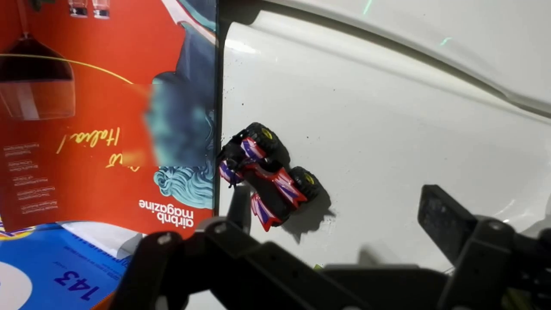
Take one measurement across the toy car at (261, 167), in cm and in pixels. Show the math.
True size: about 7.6 cm
Endpoints: (234, 135), (295, 209)
Size in the image = sqrt((295 - 234)^2 + (209 - 135)^2) = 96 px
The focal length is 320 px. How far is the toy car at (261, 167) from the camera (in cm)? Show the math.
Depth = focal length * true size / size in the image = 320 * 7.6 / 96 = 25.3 cm
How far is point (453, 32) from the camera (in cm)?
23.6
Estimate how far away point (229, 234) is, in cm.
11.2
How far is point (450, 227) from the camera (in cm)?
13.2
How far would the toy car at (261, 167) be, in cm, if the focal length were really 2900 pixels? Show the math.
Depth = focal length * true size / size in the image = 2900 * 7.6 / 96 = 229.6 cm
